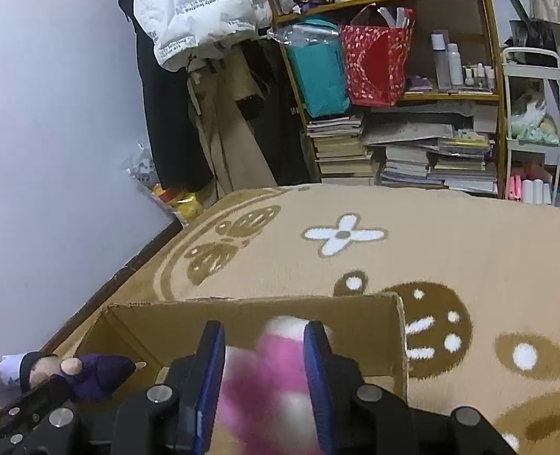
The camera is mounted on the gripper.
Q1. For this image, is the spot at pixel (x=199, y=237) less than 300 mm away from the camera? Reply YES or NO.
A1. NO

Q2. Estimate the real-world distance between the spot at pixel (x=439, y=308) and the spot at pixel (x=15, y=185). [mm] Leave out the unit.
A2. 1279

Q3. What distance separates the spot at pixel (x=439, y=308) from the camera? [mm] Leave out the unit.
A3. 300

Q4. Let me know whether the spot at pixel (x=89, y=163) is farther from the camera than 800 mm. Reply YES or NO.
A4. YES

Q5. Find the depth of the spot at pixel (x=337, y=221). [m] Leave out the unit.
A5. 0.479

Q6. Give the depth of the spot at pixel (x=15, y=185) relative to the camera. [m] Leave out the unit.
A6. 0.901

